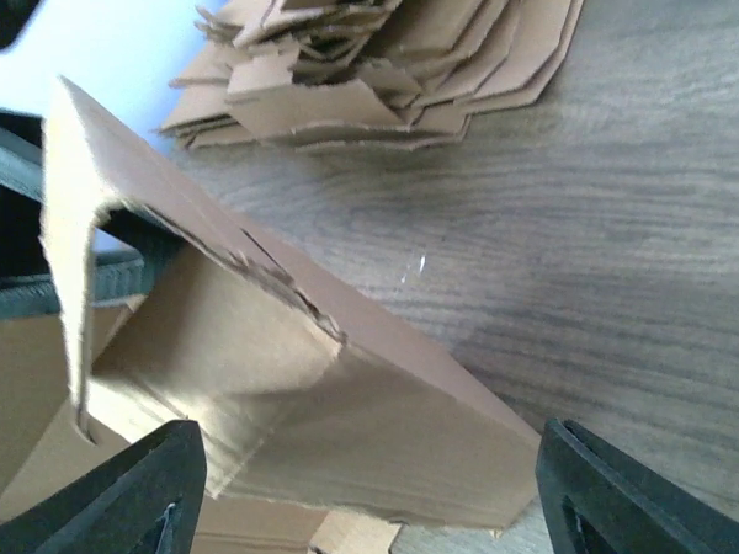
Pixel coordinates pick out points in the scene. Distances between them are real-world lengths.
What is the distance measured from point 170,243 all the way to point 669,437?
0.219 meters

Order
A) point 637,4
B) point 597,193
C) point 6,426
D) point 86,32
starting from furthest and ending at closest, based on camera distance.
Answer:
point 86,32 → point 637,4 → point 597,193 → point 6,426

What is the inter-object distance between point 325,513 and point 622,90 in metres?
0.321

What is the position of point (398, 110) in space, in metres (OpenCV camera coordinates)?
(0.024, -0.136, 0.391)

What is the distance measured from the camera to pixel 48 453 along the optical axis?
17.9 cm

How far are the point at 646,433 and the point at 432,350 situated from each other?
4.10 inches

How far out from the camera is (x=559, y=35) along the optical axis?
336 mm

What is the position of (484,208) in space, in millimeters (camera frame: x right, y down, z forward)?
(77, -46, 323)

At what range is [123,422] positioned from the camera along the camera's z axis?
110mm

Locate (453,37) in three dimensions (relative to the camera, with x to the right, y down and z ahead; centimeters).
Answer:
(6.5, -18.5, 36.9)

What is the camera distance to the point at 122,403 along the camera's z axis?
0.109 m

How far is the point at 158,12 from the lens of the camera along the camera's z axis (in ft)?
2.361

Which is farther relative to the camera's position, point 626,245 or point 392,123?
point 392,123

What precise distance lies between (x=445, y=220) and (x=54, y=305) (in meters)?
0.249

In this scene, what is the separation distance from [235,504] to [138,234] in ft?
0.536

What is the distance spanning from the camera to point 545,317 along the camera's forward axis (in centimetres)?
26.7

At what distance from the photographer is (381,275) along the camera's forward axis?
13.82 inches

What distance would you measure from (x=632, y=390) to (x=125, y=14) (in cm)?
79.5

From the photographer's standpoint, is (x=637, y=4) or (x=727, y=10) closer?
(x=727, y=10)

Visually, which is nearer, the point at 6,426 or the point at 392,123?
the point at 6,426

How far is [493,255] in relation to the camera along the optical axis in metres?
0.304

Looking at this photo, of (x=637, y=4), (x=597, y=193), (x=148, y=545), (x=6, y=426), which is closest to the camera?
(x=148, y=545)

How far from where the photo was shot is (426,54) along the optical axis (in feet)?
1.220
